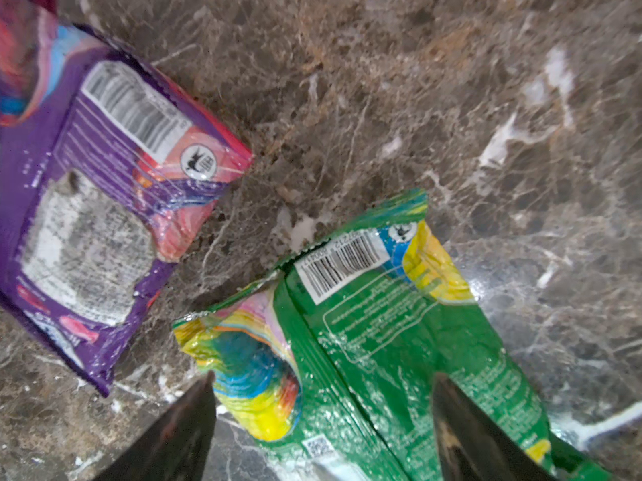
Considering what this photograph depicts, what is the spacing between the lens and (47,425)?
0.186 m

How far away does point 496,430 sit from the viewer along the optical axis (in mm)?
70

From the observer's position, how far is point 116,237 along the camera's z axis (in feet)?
0.339

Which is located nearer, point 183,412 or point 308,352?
point 183,412

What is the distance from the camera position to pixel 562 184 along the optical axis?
4.12 inches

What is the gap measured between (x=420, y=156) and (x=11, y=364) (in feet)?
0.908

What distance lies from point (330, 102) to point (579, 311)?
0.134 m

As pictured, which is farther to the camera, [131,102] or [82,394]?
[82,394]

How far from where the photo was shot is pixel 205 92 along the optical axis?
0.390ft

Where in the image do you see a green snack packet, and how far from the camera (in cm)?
(397, 333), 9.7 cm

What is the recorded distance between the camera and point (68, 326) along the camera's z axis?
0.127 meters

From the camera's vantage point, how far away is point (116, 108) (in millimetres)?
91

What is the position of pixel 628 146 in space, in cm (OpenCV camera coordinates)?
(11.4, -3.3, 9.9)

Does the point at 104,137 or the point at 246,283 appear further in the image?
the point at 246,283

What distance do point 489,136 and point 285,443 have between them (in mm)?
144

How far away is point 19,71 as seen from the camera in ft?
0.311

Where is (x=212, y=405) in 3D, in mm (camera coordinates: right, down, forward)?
(-40, 57, 101)

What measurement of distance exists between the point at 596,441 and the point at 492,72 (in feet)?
0.527
